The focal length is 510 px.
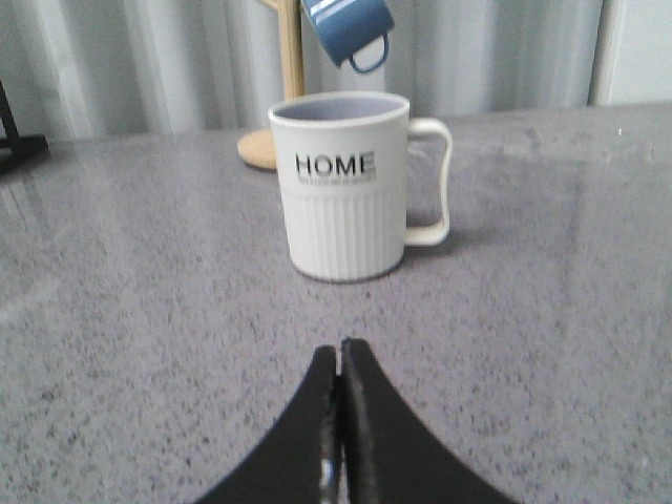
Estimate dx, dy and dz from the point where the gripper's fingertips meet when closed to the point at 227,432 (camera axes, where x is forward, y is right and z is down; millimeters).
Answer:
(91, -46, 45)

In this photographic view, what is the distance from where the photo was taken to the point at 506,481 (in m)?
0.180

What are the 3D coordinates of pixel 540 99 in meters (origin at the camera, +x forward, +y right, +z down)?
(0.678, 0.262, -0.186)

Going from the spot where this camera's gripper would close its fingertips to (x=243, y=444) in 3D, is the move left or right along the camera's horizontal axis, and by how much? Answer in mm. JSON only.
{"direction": "left", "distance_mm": 39}

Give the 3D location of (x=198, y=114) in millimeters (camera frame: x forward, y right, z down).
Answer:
(691, -189, -169)

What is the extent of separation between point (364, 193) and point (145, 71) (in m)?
0.507

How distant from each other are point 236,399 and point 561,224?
0.255m

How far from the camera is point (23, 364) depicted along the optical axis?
0.257m

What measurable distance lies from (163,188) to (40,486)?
1.087 ft

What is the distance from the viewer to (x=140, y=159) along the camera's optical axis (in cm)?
58.1

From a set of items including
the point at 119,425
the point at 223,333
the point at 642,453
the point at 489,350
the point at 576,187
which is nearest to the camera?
the point at 642,453

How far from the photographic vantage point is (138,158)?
58.6 centimetres

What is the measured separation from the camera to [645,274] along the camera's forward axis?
29.4 cm

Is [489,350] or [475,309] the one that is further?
[475,309]

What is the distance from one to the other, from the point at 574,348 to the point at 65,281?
300mm

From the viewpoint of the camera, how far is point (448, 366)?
234 mm

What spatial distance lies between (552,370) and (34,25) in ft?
2.240

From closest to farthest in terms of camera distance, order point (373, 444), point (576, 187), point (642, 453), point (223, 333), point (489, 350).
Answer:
point (373, 444) < point (642, 453) < point (489, 350) < point (223, 333) < point (576, 187)

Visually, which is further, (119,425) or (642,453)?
(119,425)

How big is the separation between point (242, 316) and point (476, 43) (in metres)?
0.519

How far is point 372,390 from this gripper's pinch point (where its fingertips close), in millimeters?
27

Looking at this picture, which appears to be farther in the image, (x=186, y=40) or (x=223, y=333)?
(x=186, y=40)

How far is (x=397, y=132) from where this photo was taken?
0.268 meters

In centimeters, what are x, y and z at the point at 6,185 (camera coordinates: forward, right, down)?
(53.3, -34.2, -5.7)

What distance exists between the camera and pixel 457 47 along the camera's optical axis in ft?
2.144

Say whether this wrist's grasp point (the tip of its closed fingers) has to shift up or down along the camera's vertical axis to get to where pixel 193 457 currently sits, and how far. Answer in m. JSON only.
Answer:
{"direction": "down", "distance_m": 0.051}

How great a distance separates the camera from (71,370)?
0.822 ft
